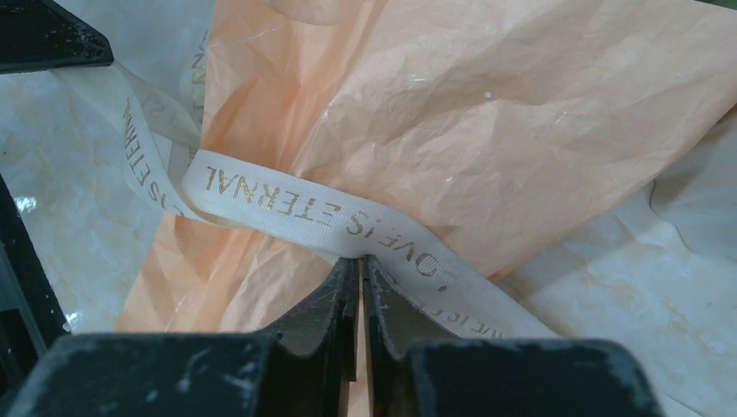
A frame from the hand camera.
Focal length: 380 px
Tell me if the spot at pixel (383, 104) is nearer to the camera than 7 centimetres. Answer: No
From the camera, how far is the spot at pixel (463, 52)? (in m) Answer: 0.120 metres
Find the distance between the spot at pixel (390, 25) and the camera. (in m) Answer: 0.126 metres
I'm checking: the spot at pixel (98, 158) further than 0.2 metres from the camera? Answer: Yes
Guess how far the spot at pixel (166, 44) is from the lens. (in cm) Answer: 23.9 centimetres
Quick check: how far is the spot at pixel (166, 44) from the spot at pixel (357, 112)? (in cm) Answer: 18.0 centimetres
